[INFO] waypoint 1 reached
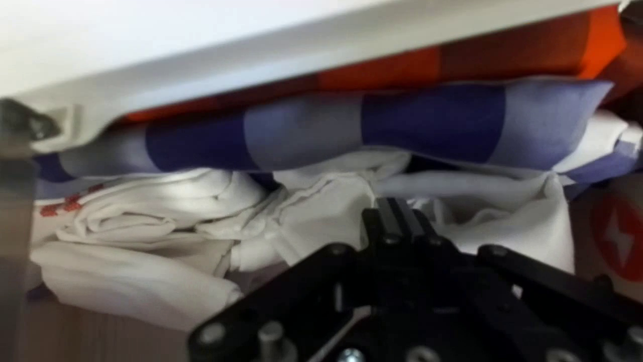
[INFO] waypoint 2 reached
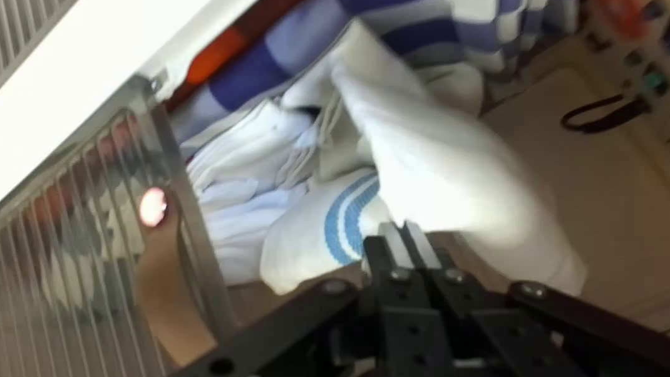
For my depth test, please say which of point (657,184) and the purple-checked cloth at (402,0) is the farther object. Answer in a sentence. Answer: From the camera's viewpoint, the farther of point (657,184) and the purple-checked cloth at (402,0) is point (657,184).
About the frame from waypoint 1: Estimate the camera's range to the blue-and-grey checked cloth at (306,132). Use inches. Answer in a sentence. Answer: The distance between the lens and the blue-and-grey checked cloth at (306,132) is 5.0 in.
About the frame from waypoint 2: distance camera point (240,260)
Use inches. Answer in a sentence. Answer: Relative to the camera, point (240,260) sits at a depth of 14.6 in.
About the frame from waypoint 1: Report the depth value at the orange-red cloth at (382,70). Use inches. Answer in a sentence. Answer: From the lens, the orange-red cloth at (382,70) is about 4.7 in away.
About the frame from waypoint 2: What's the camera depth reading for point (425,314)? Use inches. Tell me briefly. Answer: Point (425,314) is at a depth of 4.1 in.
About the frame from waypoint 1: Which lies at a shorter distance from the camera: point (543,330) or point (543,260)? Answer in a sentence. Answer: Comparing how far point (543,330) and point (543,260) are from the camera, the nearer is point (543,330).
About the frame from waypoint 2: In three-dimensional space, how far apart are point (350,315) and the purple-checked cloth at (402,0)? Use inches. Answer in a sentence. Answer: The purple-checked cloth at (402,0) lies at a distance from point (350,315) of about 6.3 in.
